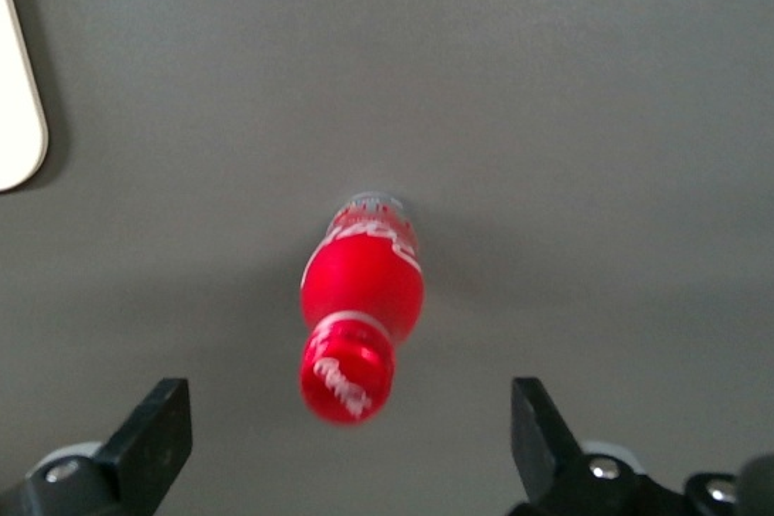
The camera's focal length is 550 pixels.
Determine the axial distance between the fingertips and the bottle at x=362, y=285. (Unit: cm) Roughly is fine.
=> 5 cm.
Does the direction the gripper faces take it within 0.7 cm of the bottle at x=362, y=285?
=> No.
